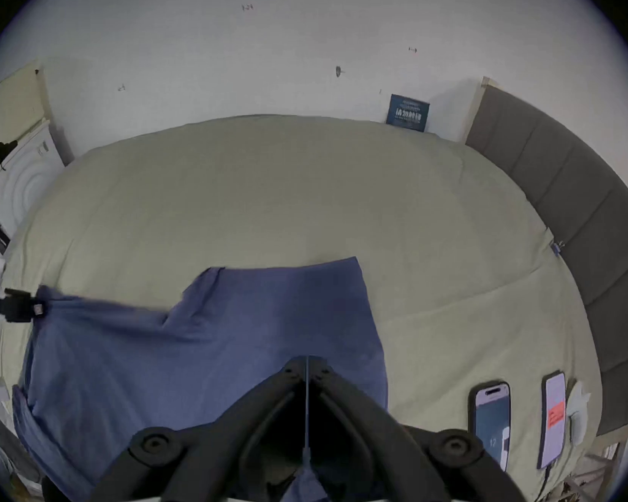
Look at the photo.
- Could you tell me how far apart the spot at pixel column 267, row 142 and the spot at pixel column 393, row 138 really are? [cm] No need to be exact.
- It comes to 39 cm.
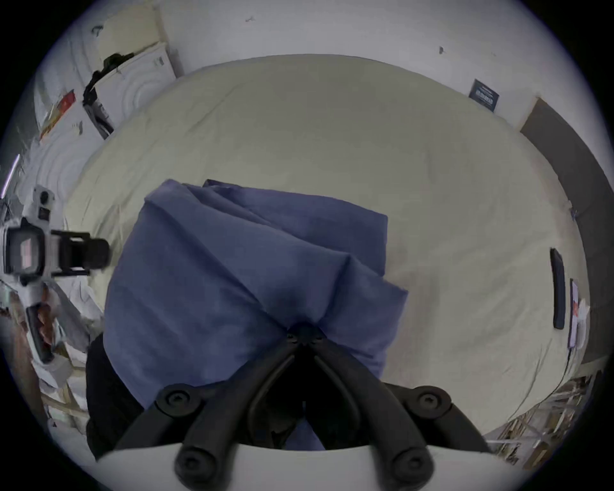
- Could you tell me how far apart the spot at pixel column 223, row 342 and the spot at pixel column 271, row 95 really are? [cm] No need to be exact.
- It comes to 37 cm.
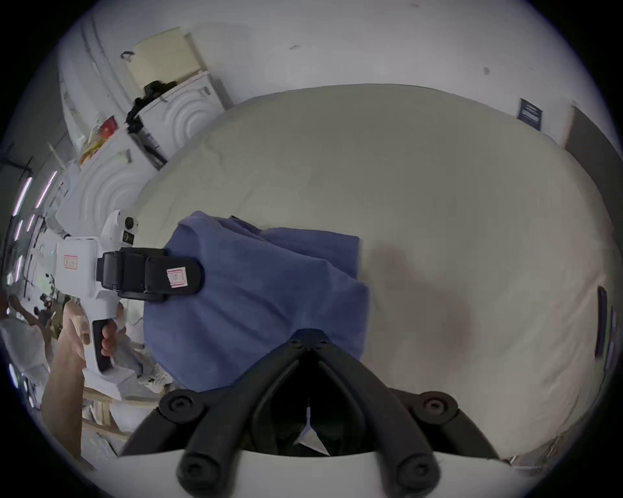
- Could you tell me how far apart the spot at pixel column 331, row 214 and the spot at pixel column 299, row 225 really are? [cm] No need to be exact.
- It comes to 4 cm.
